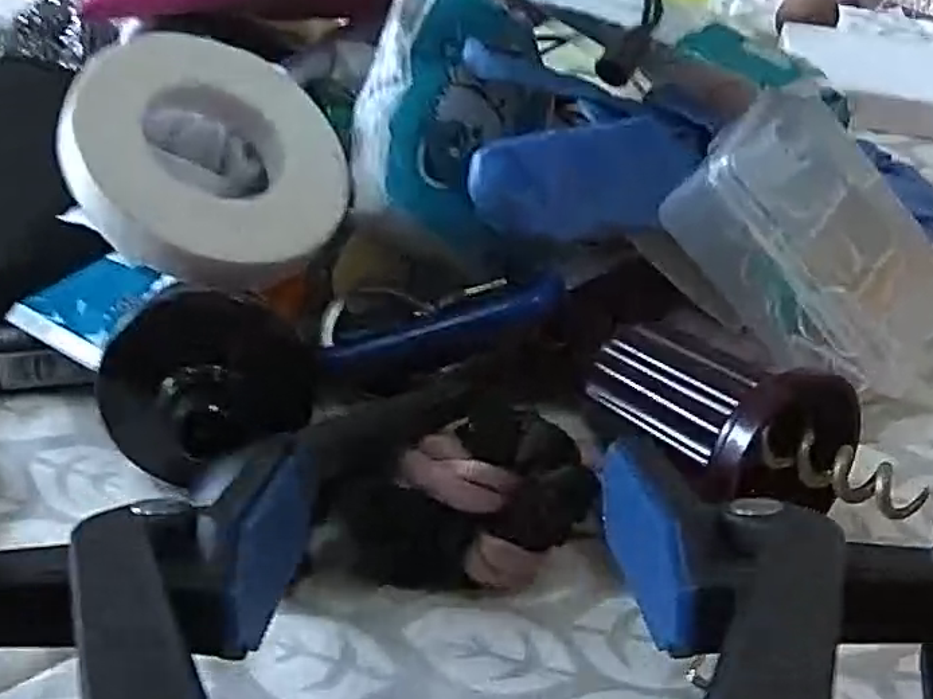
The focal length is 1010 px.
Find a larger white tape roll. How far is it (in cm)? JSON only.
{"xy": [152, 204], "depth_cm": 15.3}
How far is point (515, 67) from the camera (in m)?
0.18
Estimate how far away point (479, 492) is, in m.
0.14
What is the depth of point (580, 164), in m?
0.17
